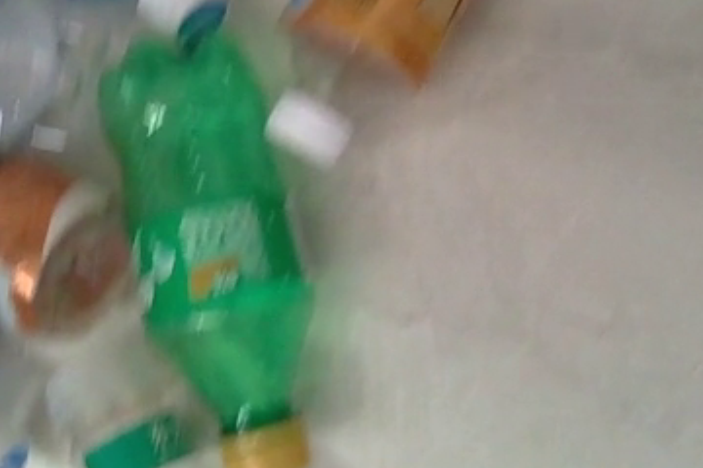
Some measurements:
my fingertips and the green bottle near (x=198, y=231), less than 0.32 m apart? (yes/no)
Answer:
Yes
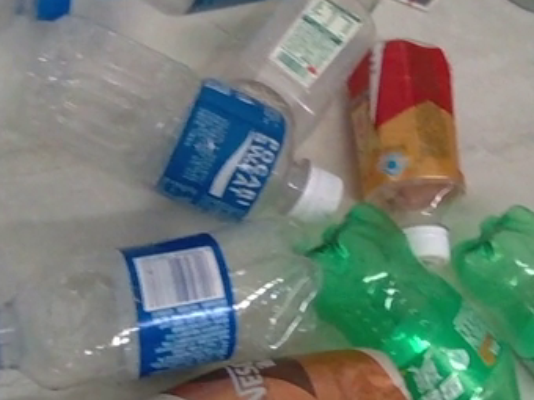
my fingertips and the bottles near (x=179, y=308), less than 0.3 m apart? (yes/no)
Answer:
Yes
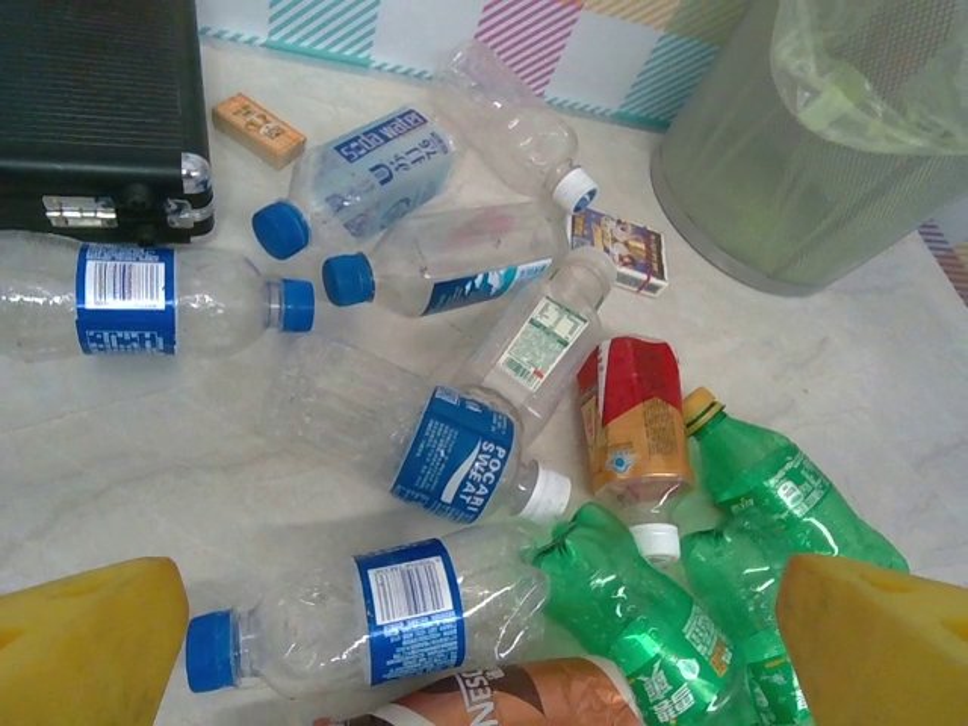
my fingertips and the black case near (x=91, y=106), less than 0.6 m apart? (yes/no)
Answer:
Yes
